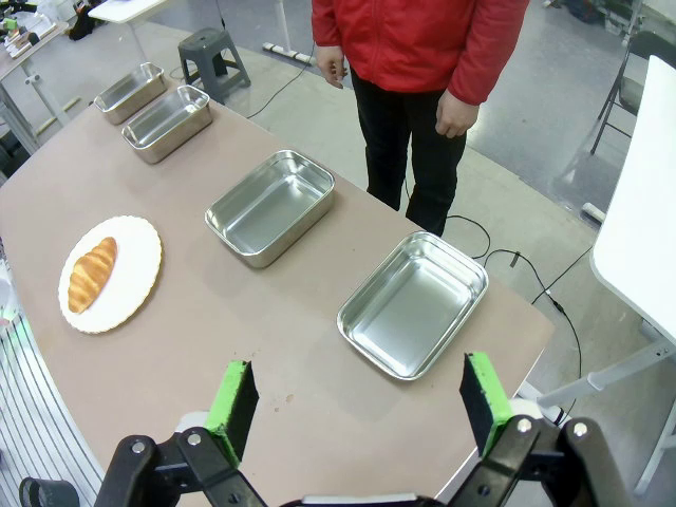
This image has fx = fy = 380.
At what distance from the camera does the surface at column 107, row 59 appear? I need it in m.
2.881
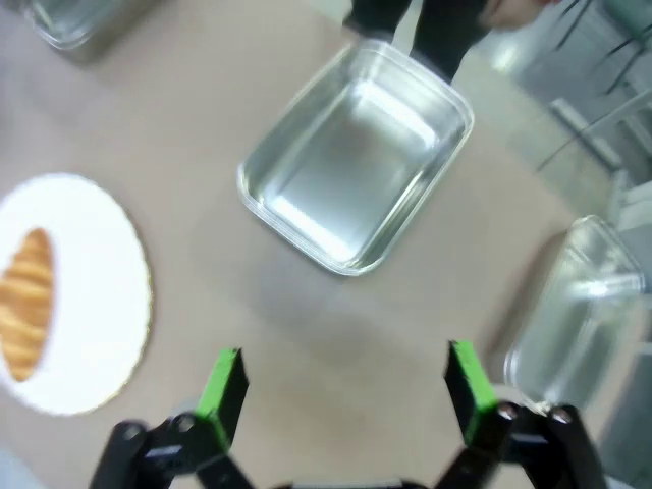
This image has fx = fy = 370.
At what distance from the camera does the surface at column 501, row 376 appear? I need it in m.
0.284
